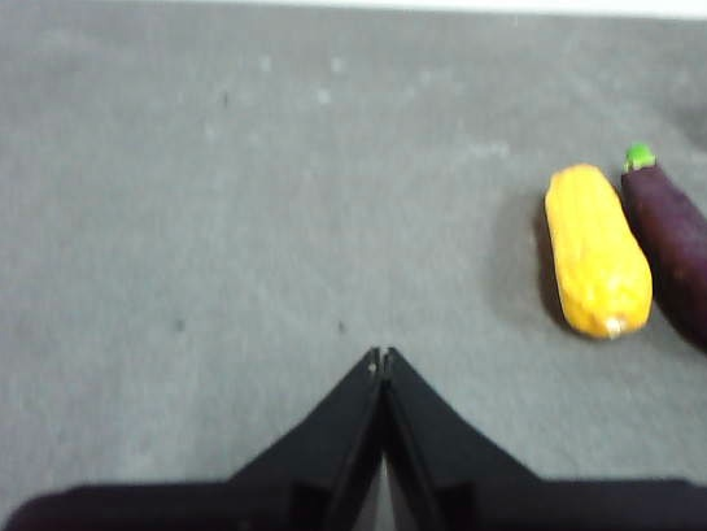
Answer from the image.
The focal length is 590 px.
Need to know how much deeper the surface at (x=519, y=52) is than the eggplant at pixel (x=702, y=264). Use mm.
291 mm.
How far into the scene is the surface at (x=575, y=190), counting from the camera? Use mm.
316 mm.
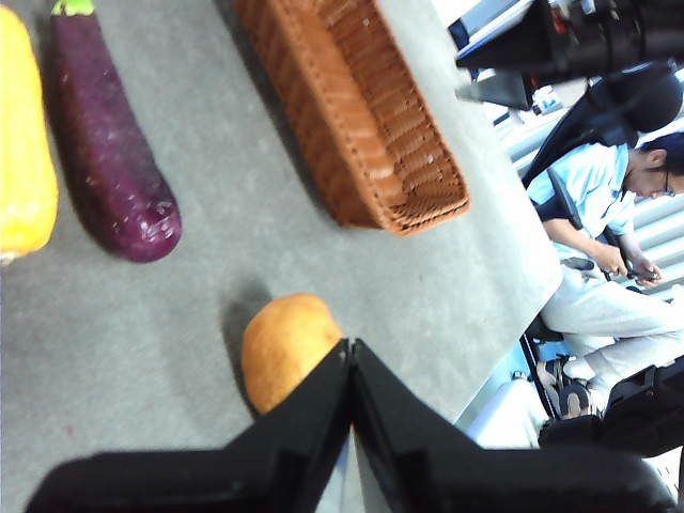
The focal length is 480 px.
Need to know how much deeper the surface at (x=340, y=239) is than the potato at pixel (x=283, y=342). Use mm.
144 mm.
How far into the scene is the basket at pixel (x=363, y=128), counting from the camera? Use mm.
482 mm.
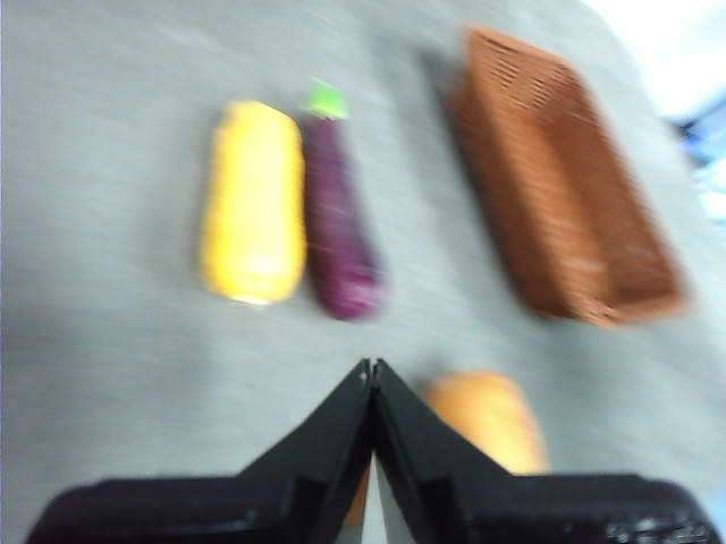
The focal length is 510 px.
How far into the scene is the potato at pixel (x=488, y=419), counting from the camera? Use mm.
269 mm.
